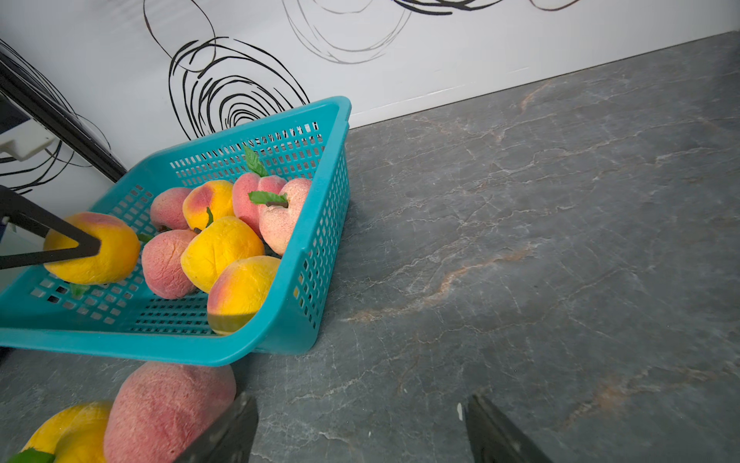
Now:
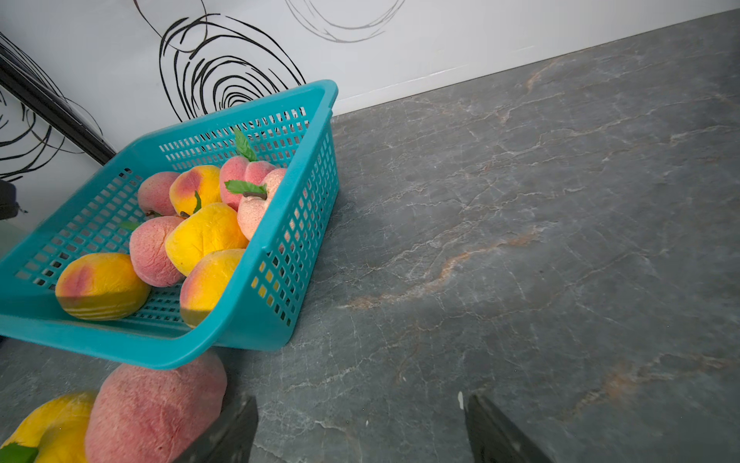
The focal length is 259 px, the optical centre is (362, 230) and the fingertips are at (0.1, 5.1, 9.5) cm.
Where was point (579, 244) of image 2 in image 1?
[571, 260]
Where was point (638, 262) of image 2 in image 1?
[627, 278]
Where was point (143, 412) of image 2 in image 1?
[158, 415]
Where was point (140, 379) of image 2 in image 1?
[156, 383]
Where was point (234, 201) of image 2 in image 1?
[246, 214]
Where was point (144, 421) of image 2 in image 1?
[159, 424]
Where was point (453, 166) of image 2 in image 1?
[451, 183]
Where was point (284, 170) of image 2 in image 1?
[304, 179]
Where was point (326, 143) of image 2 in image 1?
[341, 154]
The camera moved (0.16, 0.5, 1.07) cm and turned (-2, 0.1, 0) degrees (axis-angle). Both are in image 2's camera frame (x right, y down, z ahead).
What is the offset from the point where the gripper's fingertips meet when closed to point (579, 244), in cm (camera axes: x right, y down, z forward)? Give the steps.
Match in image 1: (571, 260)
Lens distortion: small
Without the rotation = (571, 260) rotated by (2, -0.1, 0) degrees = (570, 251)
Parallax in x = 570 - 579 = -9 px, too small to triangulate
Estimated depth ≈ 19.5 cm
Right of the camera = (x - centre x) × depth / focal length = (579 - 362) × 19.5 / 259 = 16.3 cm
Down from the camera = (y - centre y) × depth / focal length = (244 - 230) × 19.5 / 259 = 1.1 cm
Offset = (right, down, depth) - fingertips = (16.3, 1.1, 19.5) - (0.1, 5.1, 9.5) = (16.2, -4.0, 10.0) cm
Between the fingers? no
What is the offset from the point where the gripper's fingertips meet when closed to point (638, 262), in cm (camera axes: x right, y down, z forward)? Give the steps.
Match in image 1: (627, 278)
Lens distortion: small
Without the rotation = (627, 278) rotated by (2, -0.1, 0) degrees = (625, 269)
Parallax in x = 625 - 638 = -13 px
Pixels from centre = 625 - 362 = 263 px
Depth = (focal length × move right - pixels from centre × move ahead) / parallax = (259 × 0.16 - 263 × 1.07) / (-13) = (41.44 - 281.41) / (-13) = -239.97 / (-13) = 18.5 cm
Right of the camera = (x - centre x) × depth / focal length = (638 - 362) × 18.5 / 259 = 19.7 cm
Down from the camera = (y - centre y) × depth / focal length = (262 - 230) × 18.5 / 259 = 2.3 cm
Offset = (right, down, depth) - fingertips = (19.7, 2.3, 18.5) - (0.1, 5.1, 9.5) = (19.6, -2.8, 9.0) cm
Between the fingers? no
